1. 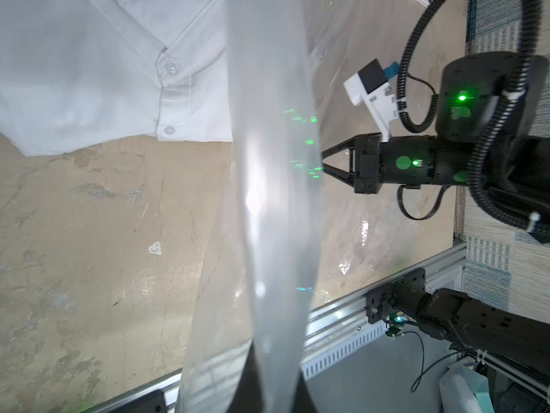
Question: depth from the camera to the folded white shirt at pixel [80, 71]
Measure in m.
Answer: 0.210 m

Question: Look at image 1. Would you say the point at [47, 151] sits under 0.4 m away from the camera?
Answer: yep

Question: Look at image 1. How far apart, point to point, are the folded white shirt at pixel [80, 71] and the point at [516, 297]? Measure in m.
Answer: 0.930 m

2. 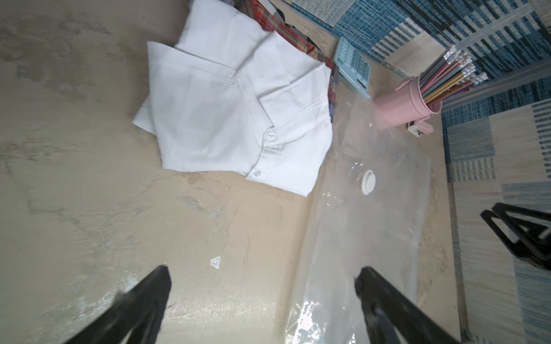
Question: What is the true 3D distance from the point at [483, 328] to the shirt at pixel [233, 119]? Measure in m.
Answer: 0.886 m

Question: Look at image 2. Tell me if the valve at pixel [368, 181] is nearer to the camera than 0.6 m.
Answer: yep

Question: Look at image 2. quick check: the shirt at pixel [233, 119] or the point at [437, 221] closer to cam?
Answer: the shirt at pixel [233, 119]

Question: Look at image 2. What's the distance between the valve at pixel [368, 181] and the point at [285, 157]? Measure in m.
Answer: 0.271 m

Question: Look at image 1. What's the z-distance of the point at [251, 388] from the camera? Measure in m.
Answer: 0.063 m

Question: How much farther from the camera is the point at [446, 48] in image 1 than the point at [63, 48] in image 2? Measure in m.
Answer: 0.249 m

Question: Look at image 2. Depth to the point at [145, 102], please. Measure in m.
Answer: 0.271 m

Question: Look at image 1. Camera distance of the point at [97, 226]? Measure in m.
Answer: 0.276 m

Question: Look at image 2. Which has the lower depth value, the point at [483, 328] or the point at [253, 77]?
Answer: the point at [253, 77]

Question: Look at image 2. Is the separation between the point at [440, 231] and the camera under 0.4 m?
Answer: nope

